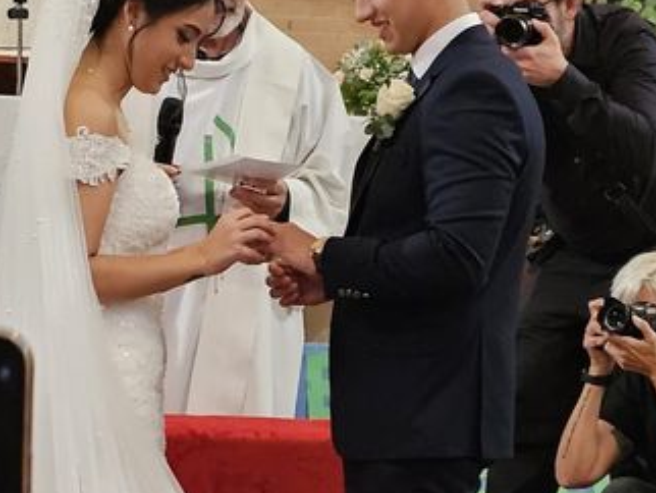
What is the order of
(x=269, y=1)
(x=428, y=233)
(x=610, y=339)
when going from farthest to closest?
(x=269, y=1)
(x=610, y=339)
(x=428, y=233)

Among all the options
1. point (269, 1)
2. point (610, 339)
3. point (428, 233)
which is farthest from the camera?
point (269, 1)

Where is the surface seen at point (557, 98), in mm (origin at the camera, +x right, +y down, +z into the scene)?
(521, -336, 4026)

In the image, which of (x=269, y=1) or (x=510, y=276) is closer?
(x=510, y=276)

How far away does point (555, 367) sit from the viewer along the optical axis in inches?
181

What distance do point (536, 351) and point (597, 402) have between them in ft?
1.30

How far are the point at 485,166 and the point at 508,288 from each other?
28cm

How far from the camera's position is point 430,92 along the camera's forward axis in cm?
334

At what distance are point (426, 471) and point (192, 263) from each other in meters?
0.63

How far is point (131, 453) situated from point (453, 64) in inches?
39.3

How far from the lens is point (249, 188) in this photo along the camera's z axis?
3794 mm

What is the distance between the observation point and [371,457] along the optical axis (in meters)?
3.35

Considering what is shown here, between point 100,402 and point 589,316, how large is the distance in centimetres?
143

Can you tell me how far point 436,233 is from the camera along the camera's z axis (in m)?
3.24

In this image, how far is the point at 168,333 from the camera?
495cm

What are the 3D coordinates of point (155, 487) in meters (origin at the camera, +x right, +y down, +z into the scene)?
(-0.34, 0.48, 3.55)

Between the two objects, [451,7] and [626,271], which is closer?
[451,7]

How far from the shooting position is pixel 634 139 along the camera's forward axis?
4088 mm

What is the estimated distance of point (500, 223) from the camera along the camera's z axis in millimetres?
3295

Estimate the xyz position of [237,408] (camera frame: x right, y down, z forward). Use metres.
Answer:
(-0.25, 0.45, 4.98)

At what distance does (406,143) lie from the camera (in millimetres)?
3393

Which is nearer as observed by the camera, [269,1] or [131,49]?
[131,49]

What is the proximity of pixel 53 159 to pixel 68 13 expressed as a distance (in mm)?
298
